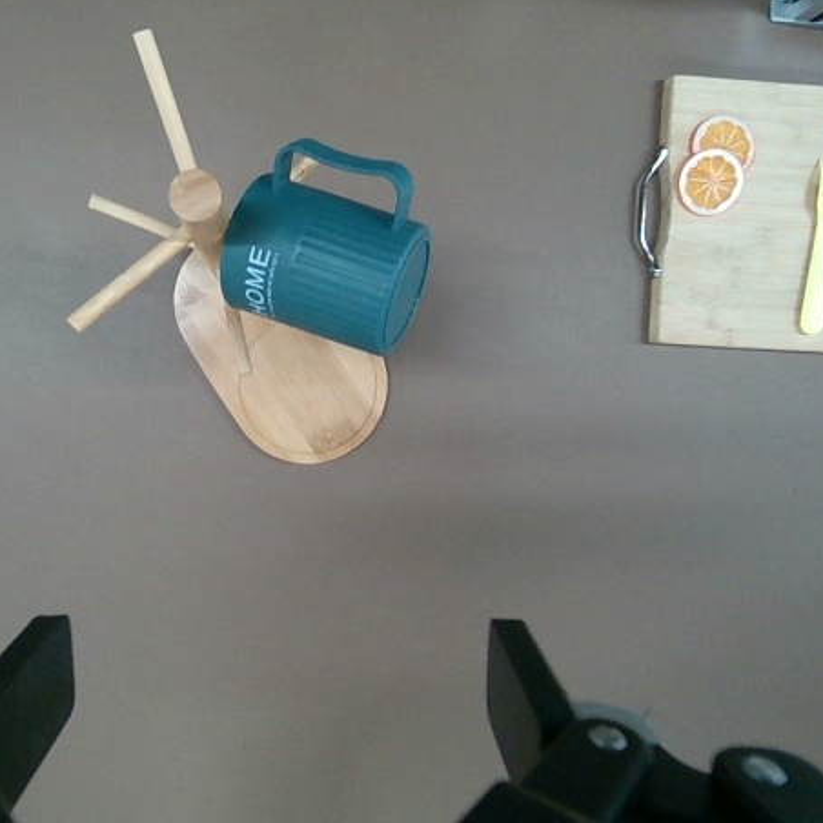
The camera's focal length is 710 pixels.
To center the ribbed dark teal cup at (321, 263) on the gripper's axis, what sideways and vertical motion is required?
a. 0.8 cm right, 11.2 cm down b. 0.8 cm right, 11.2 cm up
b
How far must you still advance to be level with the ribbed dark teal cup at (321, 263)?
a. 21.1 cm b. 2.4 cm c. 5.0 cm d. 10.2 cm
a
